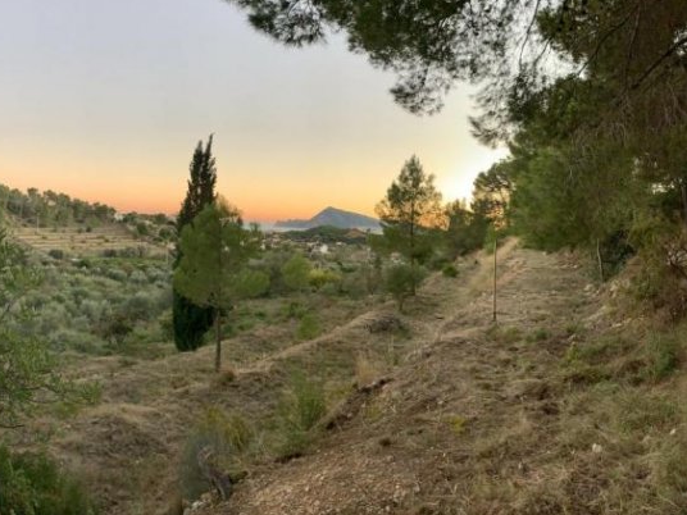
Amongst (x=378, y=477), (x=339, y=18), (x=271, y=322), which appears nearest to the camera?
(x=378, y=477)

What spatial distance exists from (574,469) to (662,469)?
615 millimetres

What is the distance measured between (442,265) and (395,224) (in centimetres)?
1073

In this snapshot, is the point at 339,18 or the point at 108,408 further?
the point at 108,408

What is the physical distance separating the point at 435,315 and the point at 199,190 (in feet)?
36.9

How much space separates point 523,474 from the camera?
4.70 metres

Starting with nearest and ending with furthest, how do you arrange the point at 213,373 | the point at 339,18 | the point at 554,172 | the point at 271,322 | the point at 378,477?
the point at 378,477 → the point at 339,18 → the point at 554,172 → the point at 213,373 → the point at 271,322

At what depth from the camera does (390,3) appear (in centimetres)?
615

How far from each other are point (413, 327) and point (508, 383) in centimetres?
1026

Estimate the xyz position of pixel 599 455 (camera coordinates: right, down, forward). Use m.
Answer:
(1.95, 1.53, 4.66)

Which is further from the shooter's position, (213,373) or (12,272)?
(213,373)

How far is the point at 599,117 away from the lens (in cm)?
660

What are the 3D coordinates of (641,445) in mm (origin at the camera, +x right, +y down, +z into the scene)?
(2249, 1428, 4627)

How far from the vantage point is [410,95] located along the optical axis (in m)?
7.23

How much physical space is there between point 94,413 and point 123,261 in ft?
151

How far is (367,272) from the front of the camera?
30.5m

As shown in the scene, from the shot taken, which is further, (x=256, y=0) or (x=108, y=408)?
(x=108, y=408)

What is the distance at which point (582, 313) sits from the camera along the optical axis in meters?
11.4

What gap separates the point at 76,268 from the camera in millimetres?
46604

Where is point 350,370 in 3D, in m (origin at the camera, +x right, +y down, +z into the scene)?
(0.14, 2.71, 13.89)

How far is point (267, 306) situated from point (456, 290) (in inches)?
370

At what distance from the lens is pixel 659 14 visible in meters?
6.25

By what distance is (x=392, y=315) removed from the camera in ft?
63.1
